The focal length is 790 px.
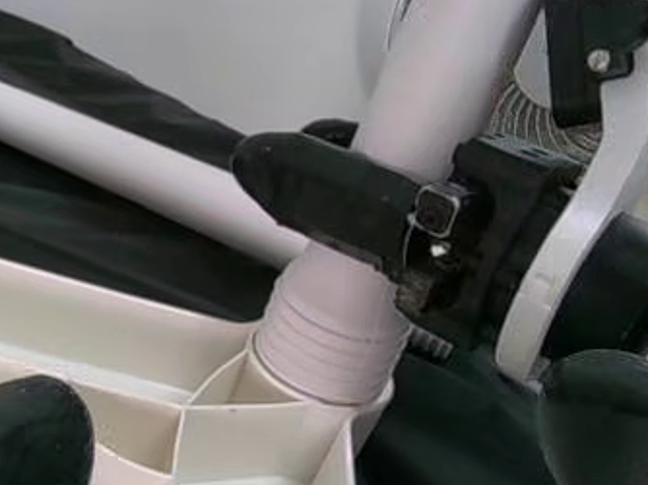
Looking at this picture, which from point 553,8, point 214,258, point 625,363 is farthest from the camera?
point 214,258

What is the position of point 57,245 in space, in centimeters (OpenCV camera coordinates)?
(-12.2, 0.1, 35.0)

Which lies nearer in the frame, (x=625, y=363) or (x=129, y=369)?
(x=625, y=363)

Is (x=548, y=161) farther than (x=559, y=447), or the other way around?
(x=548, y=161)

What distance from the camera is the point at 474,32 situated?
0.23 metres

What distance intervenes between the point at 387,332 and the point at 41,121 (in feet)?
0.78

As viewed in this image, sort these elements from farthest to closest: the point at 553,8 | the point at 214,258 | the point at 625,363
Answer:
the point at 214,258 > the point at 553,8 > the point at 625,363

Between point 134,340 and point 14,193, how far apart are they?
152 millimetres

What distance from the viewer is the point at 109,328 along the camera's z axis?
0.856 ft

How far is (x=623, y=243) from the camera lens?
7.95 inches

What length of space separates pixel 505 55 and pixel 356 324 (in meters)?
0.09

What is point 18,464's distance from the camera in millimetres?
71

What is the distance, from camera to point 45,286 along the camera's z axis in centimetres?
25.1

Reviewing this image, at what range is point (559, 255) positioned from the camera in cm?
19.8

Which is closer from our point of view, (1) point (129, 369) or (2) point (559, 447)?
(2) point (559, 447)

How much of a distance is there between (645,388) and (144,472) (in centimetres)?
15.4

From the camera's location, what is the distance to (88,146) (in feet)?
1.29

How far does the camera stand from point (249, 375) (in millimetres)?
264

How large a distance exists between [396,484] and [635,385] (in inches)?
8.32

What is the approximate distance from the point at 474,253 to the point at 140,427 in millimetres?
110

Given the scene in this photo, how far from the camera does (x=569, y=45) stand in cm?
20.9

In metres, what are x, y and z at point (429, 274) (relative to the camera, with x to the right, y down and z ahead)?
(0.028, 0.009, 0.215)

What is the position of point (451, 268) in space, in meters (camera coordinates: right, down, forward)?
(0.034, 0.008, 0.215)
